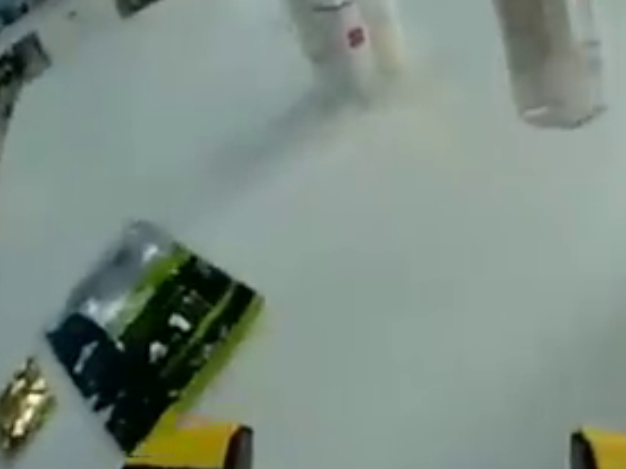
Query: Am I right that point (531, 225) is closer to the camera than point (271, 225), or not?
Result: yes
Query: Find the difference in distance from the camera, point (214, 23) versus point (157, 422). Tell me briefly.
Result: 17.3in, approximately.
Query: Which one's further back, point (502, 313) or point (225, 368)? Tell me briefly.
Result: point (225, 368)
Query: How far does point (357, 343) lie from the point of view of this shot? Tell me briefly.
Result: It's roughly 8.9in from the lens.
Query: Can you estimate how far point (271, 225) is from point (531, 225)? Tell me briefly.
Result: The distance is about 6.2in.
